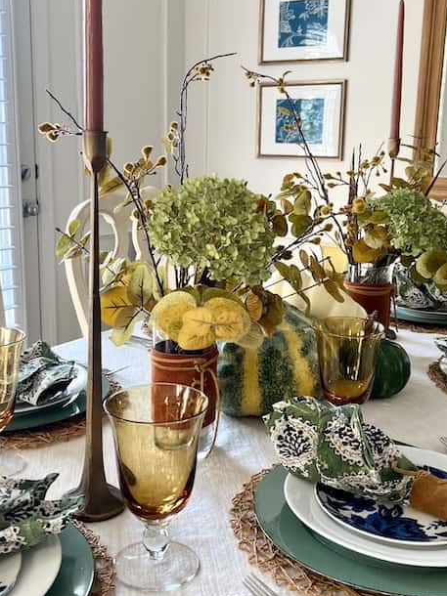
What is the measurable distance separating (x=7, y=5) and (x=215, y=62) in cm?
110

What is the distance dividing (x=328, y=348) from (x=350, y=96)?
84.2 inches

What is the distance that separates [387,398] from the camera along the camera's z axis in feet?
3.45

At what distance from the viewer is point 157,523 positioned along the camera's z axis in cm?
63

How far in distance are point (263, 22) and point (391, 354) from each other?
2346 mm

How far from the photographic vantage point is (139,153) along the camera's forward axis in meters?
3.17

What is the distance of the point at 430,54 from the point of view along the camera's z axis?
2.55m

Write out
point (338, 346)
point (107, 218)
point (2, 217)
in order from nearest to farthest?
point (338, 346)
point (107, 218)
point (2, 217)

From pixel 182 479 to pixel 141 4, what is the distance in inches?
111

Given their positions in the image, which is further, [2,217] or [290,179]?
[2,217]

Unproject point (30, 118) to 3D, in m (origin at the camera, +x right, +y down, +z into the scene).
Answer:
(-0.75, -0.70, 2.52)

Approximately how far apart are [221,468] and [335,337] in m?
0.23

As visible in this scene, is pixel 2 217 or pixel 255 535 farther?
pixel 2 217

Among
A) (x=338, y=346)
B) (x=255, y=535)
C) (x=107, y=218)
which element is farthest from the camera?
(x=107, y=218)

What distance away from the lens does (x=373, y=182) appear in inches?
110

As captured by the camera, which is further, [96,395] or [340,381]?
[340,381]

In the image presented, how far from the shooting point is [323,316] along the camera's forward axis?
1078mm

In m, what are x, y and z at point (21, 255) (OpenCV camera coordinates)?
(-0.79, -0.17, 2.57)

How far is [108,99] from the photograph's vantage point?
9.45 ft

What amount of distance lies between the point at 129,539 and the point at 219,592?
12 cm

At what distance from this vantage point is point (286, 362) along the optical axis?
93 cm

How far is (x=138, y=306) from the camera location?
32.8 inches

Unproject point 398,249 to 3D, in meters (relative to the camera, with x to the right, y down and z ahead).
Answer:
(0.30, -0.08, 1.14)
